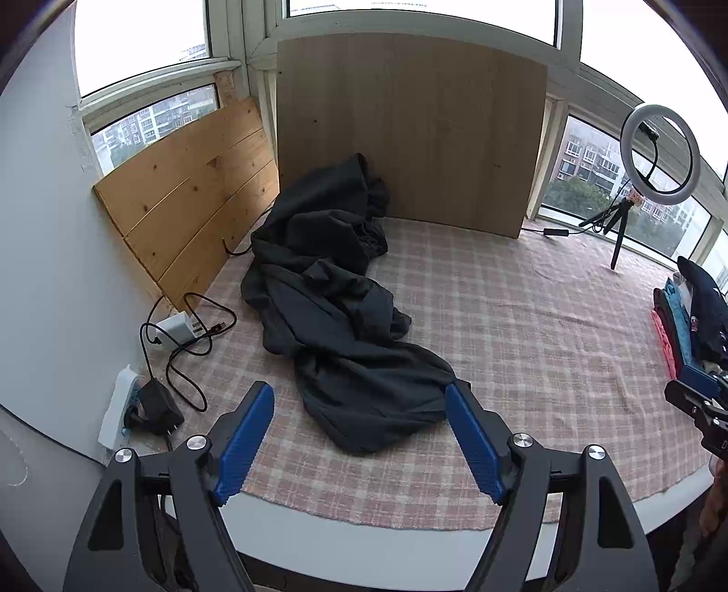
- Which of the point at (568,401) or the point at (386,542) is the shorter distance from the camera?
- The point at (386,542)
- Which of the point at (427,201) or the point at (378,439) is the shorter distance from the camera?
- The point at (378,439)
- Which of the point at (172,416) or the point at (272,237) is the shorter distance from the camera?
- The point at (172,416)
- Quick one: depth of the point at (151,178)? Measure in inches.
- Approx. 10.0 inches
